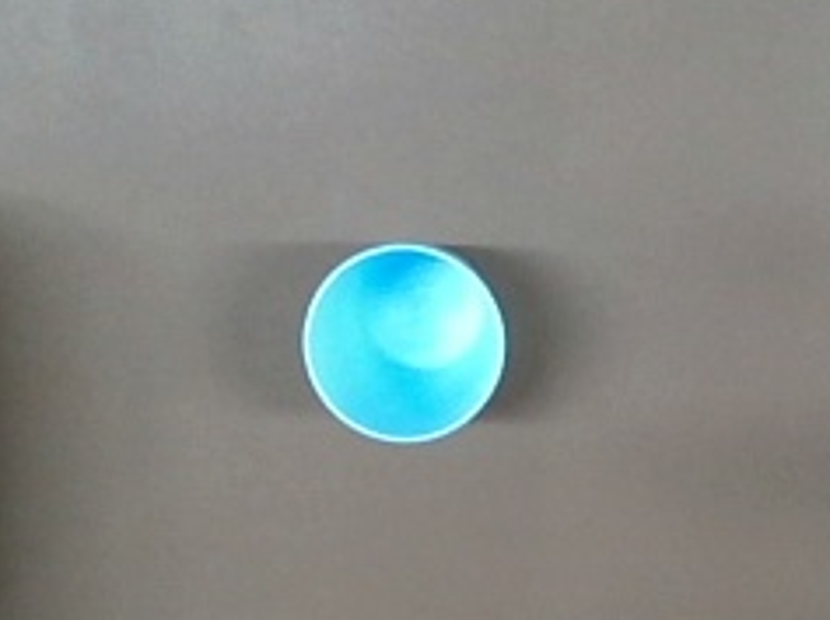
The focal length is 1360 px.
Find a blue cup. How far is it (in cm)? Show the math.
Position in the image: (400, 327)
Edge pixels: (302, 345), (502, 345)
Apparent size = 502 - 302 = 200 px
Physical size: about 8.4 cm
Distance from the camera = focal length * physical size / apparent size = 1360 * 8.4 / 200 = 57.1 cm
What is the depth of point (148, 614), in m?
0.63
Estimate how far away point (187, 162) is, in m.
0.59
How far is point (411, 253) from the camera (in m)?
0.56
